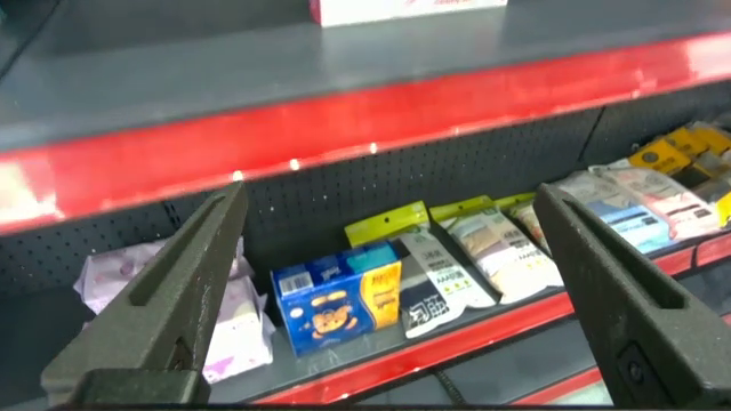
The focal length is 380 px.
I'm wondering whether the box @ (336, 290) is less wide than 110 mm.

No.

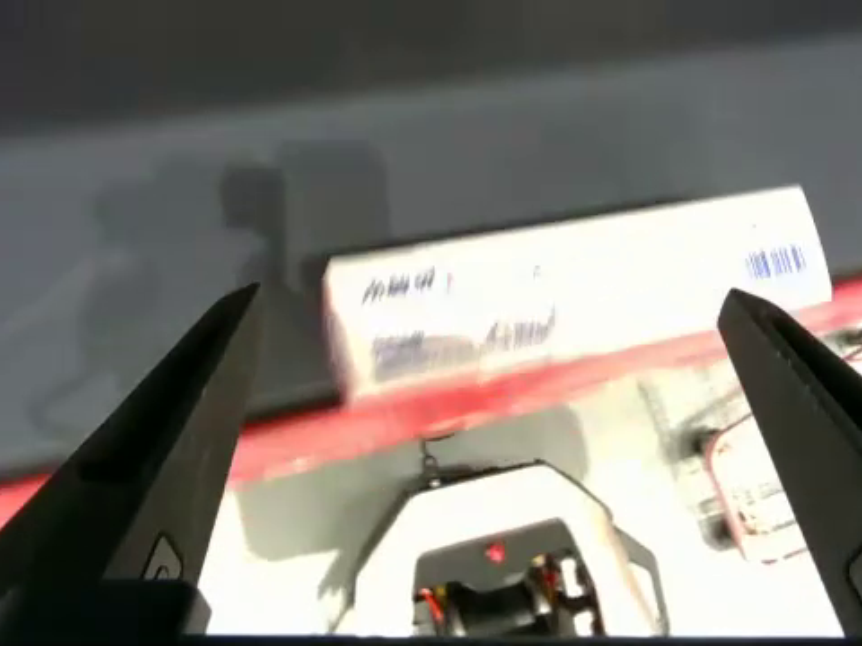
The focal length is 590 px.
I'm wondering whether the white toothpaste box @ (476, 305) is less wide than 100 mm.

Yes.

